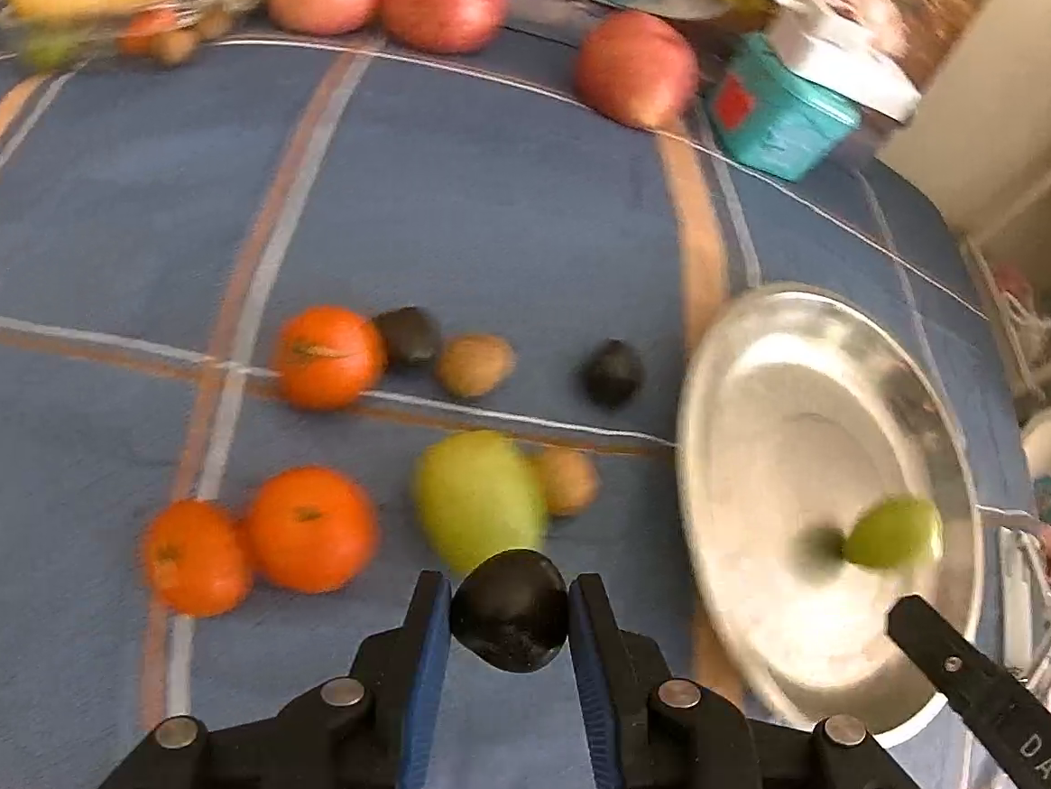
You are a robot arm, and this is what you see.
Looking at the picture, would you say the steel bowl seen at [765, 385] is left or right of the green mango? right
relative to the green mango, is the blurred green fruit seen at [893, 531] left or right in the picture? right
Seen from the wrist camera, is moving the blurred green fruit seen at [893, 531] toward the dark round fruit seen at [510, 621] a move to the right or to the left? left
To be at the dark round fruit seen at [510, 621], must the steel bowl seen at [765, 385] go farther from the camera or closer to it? closer
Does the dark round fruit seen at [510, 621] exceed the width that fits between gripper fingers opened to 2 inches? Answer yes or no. No
